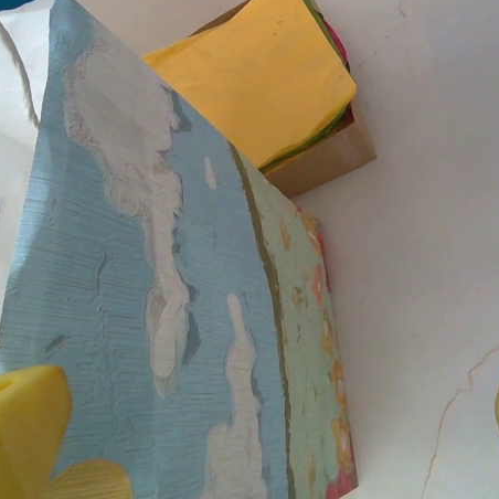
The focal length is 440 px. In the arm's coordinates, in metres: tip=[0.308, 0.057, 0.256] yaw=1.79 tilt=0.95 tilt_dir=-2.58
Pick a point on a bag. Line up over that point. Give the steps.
Bag: at (147, 278)
Spot straight below the gripper: (432, 411)
Gap right in the picture ≈ -0.062 m
Gap up in the picture ≈ 0.038 m
Picture right, in the arm's axes = (cos(yaw), sin(yaw)) = (cos(1.79), sin(1.79)) = (-0.217, 0.976)
Picture up, in the arm's axes = (-sin(yaw), cos(yaw)) = (-0.976, -0.217)
Move = gap right × picture right + gap up × picture up = -0.062 × (-0.217, 0.976) + 0.038 × (-0.976, -0.217) = (-0.024, -0.069) m
New position = tip + move = (0.308, 0.057) + (-0.024, -0.069) = (0.284, -0.012) m
Length of the move = √((-0.024)² + (-0.069)²) = 0.073 m
Already lined up (within 0.02 m)? 0.073 ≥ 0.02, so no
